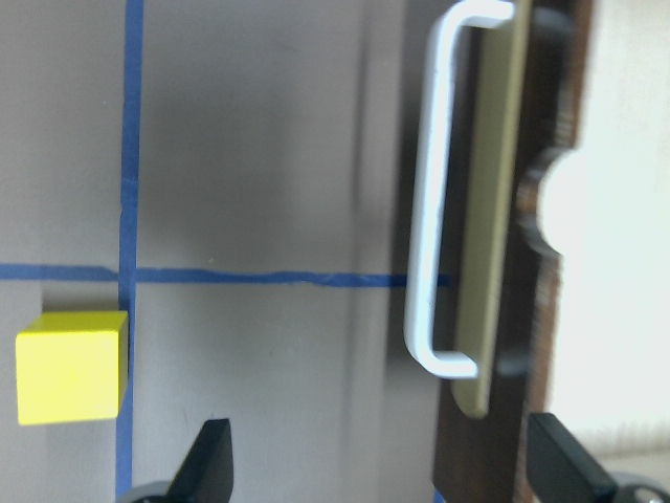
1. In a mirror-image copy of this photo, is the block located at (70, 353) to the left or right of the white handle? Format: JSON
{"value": "right"}
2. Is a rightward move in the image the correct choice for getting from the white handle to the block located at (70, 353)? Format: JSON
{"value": "no"}
